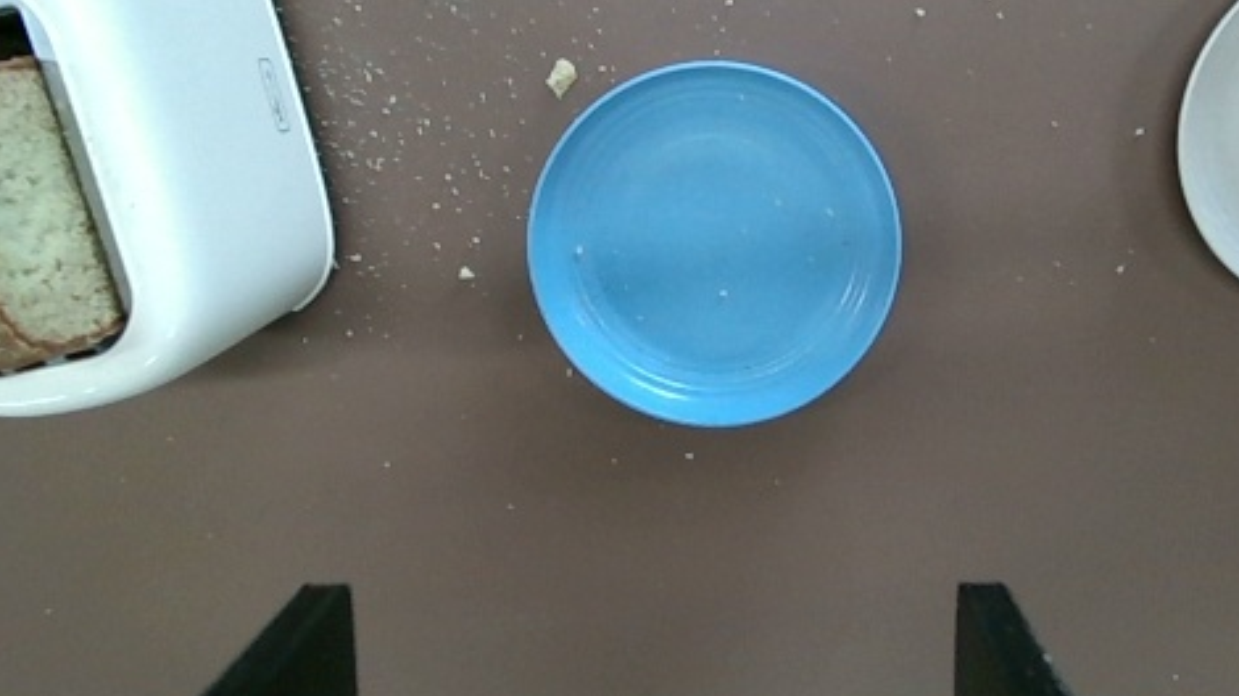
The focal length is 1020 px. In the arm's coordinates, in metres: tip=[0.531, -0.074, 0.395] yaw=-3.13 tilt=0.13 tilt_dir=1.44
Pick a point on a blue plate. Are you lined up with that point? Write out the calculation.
Blue plate: at (710, 222)
Where the gripper would land: (718, 178)
Gap right in the picture ≈ -0.005 m
Gap up in the picture ≈ -0.024 m
Picture right, in the arm's axes = (cos(yaw), sin(yaw)) = (cos(-3.13), sin(-3.13)) = (-1.000, -0.012)
Picture up, in the arm's axes = (-sin(yaw), cos(yaw)) = (0.012, -1.000)
Move = gap right × picture right + gap up × picture up = -0.005 × (-1.000, -0.012) + (-0.024) × (0.012, -1.000) = (0.005, 0.024) m
New position = tip + move = (0.531, -0.074) + (0.005, 0.024) = (0.536, -0.050) m
Distance to move = √(0.005² + 0.024²) = 0.025 m
Lined up (within 0.02 m)? 0.025 ≥ 0.02, so no
